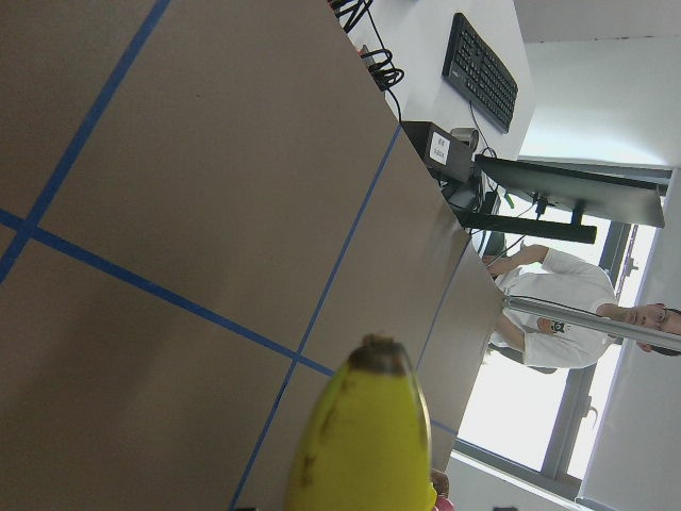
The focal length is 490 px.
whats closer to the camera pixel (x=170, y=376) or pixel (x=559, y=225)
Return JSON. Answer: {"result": "pixel (x=170, y=376)"}
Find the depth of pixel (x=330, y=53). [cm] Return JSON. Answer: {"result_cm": 62.7}
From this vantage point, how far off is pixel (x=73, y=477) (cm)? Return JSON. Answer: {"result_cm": 45.8}
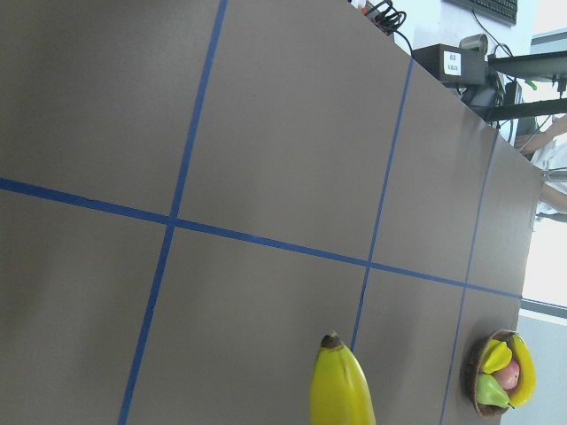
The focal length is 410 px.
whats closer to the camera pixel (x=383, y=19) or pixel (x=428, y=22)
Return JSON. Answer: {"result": "pixel (x=383, y=19)"}
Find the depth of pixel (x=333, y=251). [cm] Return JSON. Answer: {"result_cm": 67.9}
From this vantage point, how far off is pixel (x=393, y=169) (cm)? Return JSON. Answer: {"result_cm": 77.0}
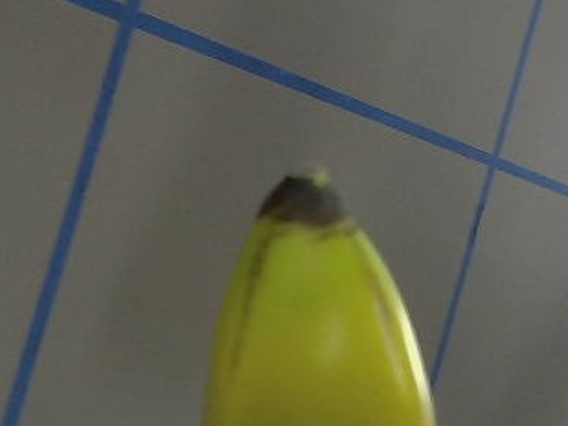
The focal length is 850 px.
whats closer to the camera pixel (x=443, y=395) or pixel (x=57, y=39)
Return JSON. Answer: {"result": "pixel (x=57, y=39)"}
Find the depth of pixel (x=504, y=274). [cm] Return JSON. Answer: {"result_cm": 80.6}
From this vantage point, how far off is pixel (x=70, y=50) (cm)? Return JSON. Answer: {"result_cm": 45.5}
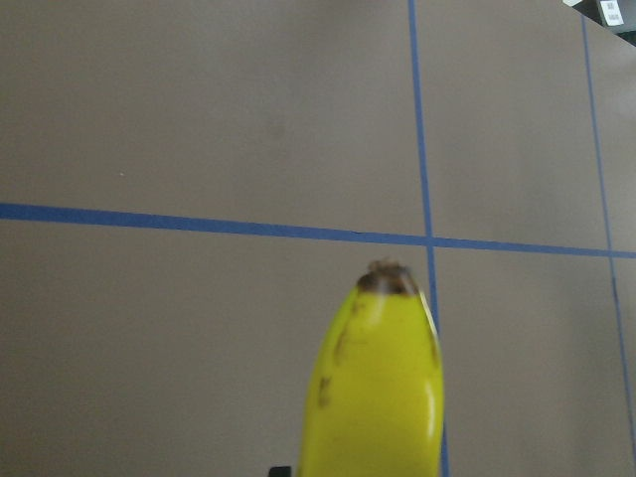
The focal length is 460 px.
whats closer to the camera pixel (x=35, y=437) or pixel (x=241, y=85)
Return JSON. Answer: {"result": "pixel (x=35, y=437)"}
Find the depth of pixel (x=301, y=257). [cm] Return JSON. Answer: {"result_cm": 40.1}
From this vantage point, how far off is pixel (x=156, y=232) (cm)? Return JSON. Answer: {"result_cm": 33.6}
